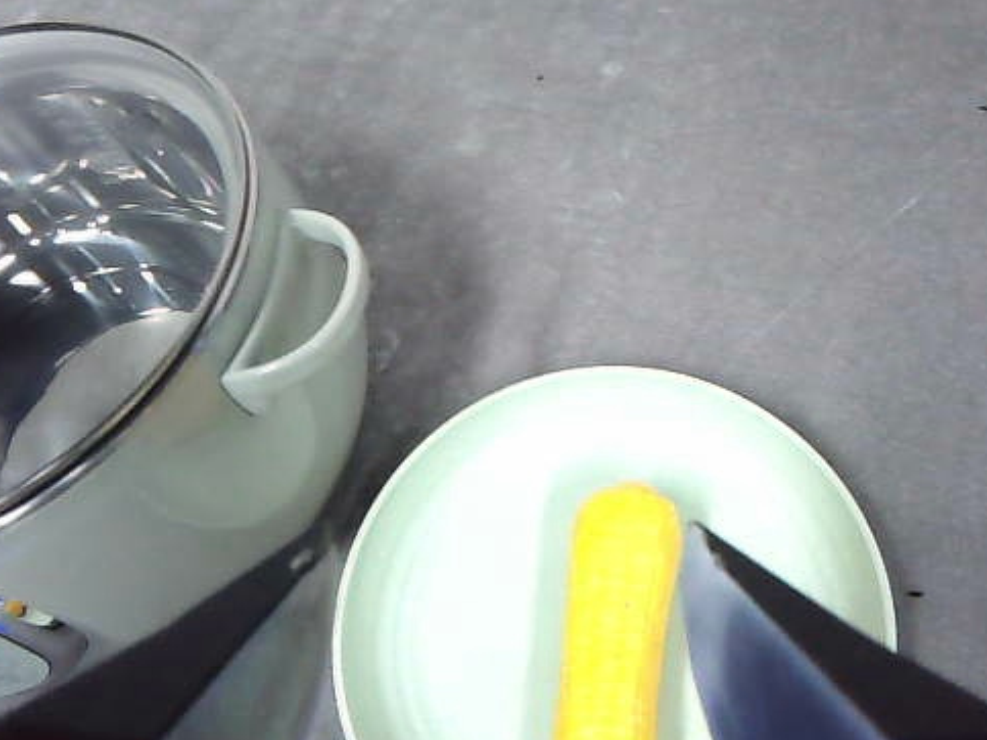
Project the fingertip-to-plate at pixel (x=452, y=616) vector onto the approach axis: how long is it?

~0.186 m.

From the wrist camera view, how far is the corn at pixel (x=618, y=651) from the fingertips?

~0.188 m.

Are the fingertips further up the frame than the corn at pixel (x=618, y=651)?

Yes.

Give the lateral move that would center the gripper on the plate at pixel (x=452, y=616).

Left by 0.022 m.

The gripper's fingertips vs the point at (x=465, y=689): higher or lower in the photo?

Higher.

